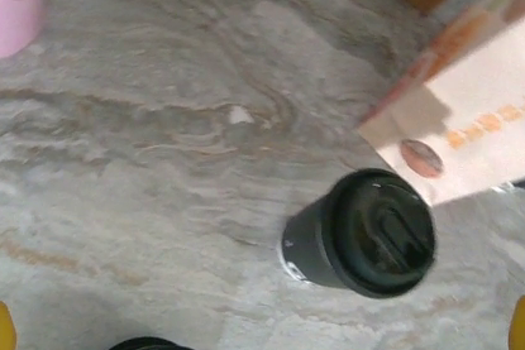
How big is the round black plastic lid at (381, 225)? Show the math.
Real size ~ 8.0 cm
Opposite edges: (374, 173), (391, 294)
Apparent size = sqrt((391 - 374)**2 + (294 - 173)**2) = 122 px
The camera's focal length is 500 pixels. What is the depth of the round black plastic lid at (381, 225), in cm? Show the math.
Depth = focal length * real size / apparent size = 500 * 8.0 / 122 = 32.8 cm
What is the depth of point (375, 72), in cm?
52.9
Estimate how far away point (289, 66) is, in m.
0.490
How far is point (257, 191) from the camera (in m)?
0.436
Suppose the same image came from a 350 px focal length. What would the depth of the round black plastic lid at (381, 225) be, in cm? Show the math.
Depth = focal length * real size / apparent size = 350 * 8.0 / 122 = 23.0 cm
